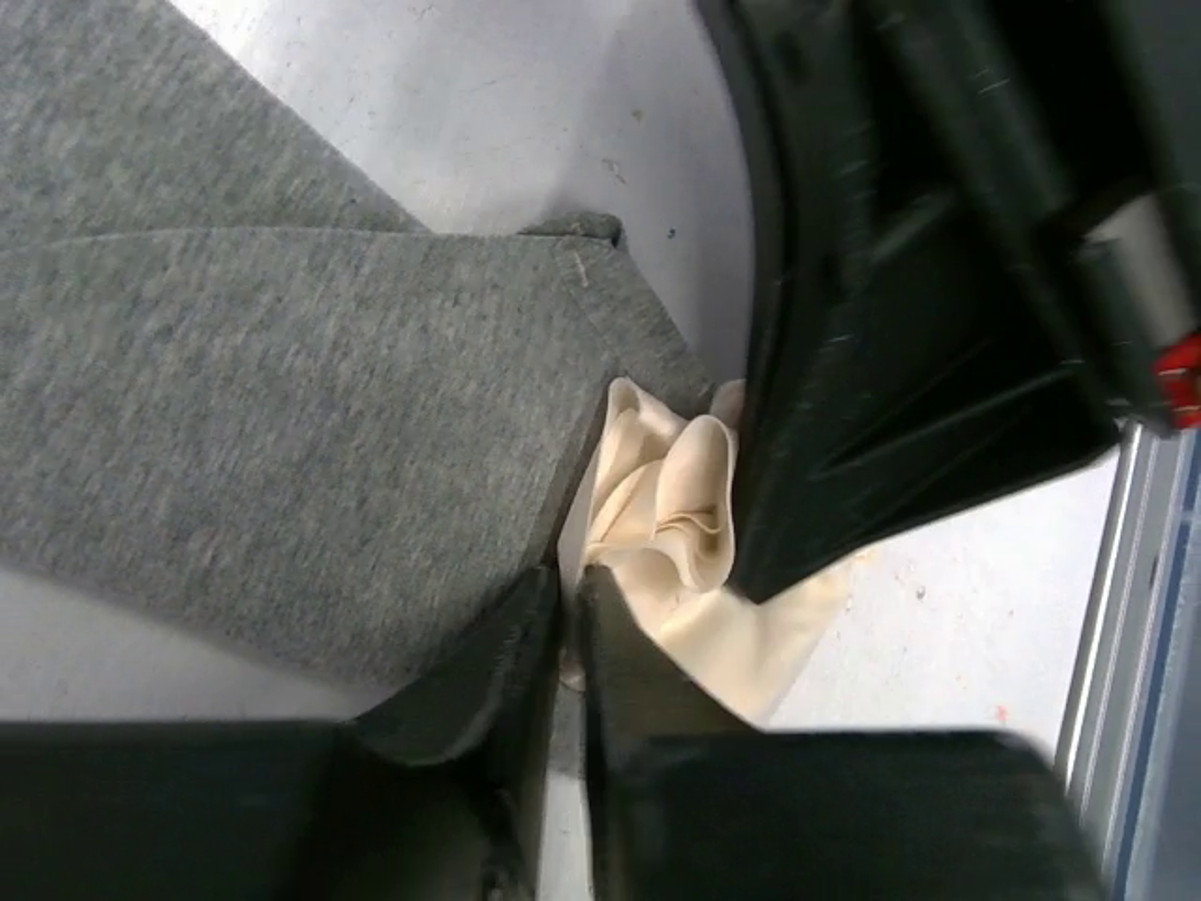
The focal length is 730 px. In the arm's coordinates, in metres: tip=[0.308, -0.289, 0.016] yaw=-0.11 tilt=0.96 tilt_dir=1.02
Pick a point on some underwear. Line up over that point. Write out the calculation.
Underwear: pixel (284, 413)
Going straight down, the gripper lands at: (572, 577)
Error right in the image ≈ -0.055 m
Error up in the image ≈ 0.032 m
Image right, in the arm's axes = (cos(yaw), sin(yaw)) = (cos(-0.11), sin(-0.11)) = (0.994, -0.110)
Image up, in the arm's axes = (-sin(yaw), cos(yaw)) = (0.110, 0.994)
Move = error right × image right + error up × image up = -0.055 × (0.994, -0.110) + 0.032 × (0.110, 0.994) = (-0.051, 0.038) m
Goal = tip + move = (0.308, -0.289) + (-0.051, 0.038) = (0.257, -0.251) m
Distance to move = √((-0.051)² + 0.038²) = 0.064 m
Already lined up (within 0.02 m)? 0.064 ≥ 0.02, so no
